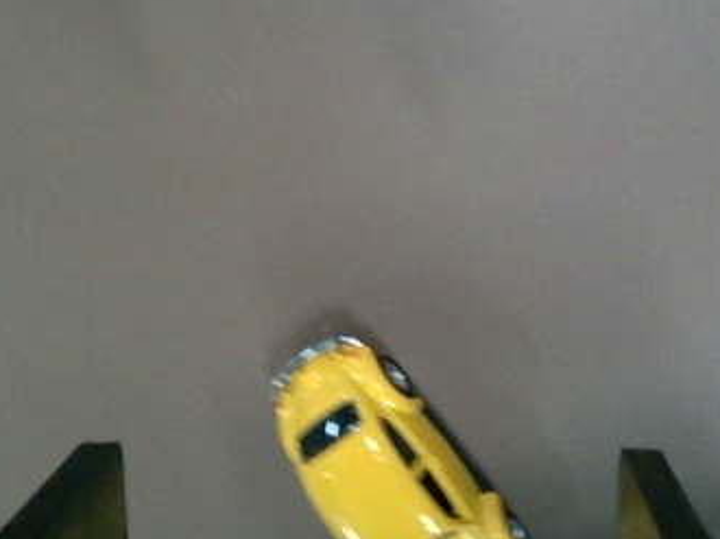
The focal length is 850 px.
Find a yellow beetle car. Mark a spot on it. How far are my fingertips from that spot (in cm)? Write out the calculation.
Where the fingertips would meet: pixel (379, 468), depth ≈ 16.4 cm
Yellow beetle car: pixel (396, 483), depth ≈ 27.2 cm
Forward = object depth - fingertip depth = 27.2 - 16.4 = 10.8 cm
Right of the fingertips ≈ -0.2 cm
Down from the fingertips ≈ 4.4 cm
Distance = √(forward² + right² + down²) = √(10.8² + (-0.2)² + 4.4²) = 11.7 cm
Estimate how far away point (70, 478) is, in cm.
13.3
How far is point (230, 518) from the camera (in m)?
0.315
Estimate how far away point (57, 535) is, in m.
0.122
